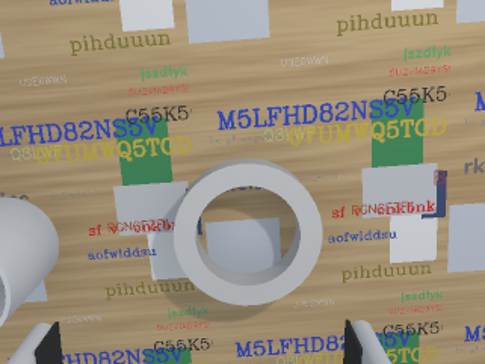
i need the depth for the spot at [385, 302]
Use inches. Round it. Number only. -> 16
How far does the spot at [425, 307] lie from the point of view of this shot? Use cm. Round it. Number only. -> 40
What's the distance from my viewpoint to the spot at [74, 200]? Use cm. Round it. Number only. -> 37
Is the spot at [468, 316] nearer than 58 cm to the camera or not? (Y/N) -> Y.
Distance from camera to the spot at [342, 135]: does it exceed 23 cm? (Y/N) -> Y.
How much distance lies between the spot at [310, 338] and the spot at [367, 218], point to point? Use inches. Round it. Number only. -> 4
